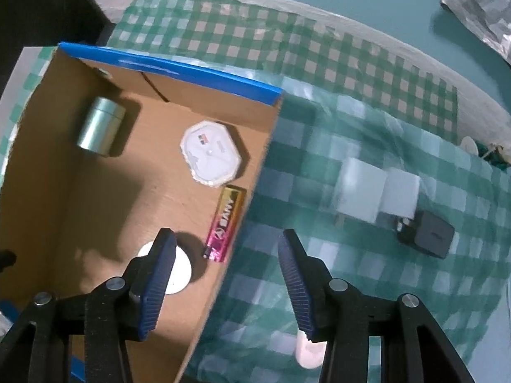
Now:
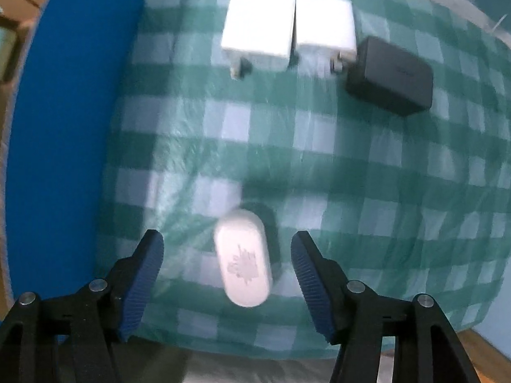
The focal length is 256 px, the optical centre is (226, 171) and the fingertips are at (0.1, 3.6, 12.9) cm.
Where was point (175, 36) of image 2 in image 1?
[295, 178]
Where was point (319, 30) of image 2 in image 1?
[396, 202]
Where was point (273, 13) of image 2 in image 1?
[373, 186]
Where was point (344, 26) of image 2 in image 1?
[411, 199]
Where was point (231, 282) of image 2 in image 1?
[305, 355]
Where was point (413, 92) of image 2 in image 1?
[438, 249]
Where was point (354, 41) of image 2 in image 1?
[414, 211]
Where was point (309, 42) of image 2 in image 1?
[388, 212]
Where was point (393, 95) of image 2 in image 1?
[425, 250]
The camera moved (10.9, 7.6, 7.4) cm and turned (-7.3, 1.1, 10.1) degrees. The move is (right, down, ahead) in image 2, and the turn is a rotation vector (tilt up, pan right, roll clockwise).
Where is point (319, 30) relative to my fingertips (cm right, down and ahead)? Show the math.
Same point in image 1: (396, 202)
Lens distortion: too large to triangulate
Depth ≈ 15.9 cm
Right of the camera ≈ 6.9 cm
Down from the camera ≈ -10.4 cm
Offset = (right, down, depth) - fingertips = (6.9, -10.4, 15.9) - (0.1, 3.6, 12.9) = (6.8, -14.0, 3.0) cm
Between the fingers? no
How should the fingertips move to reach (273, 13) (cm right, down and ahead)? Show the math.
Same point in image 1: (373, 186)
Lens distortion: too large to triangulate
Depth ≈ 15.9 cm
Right of the camera ≈ 3.4 cm
Down from the camera ≈ -11.5 cm
Offset = (right, down, depth) - fingertips = (3.4, -11.5, 15.9) - (0.1, 3.6, 12.9) = (3.3, -15.1, 3.0) cm
Between the fingers? no
